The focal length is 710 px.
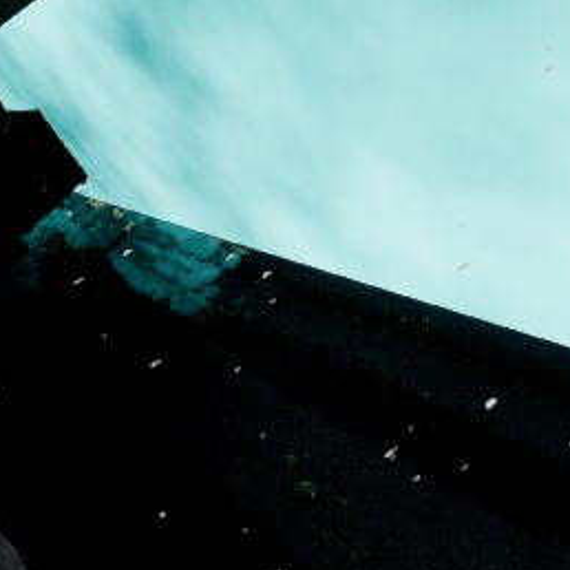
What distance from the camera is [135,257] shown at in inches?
1117

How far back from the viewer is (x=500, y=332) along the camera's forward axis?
17.1 metres

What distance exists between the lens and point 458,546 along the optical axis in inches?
575

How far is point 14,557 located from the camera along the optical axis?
18402 mm

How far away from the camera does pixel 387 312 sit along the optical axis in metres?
19.1

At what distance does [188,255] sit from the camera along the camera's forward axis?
1040 inches

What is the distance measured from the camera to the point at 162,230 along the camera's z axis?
28.4m

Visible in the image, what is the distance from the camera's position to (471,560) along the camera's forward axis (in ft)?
47.0

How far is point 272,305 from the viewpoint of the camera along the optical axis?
2174 cm
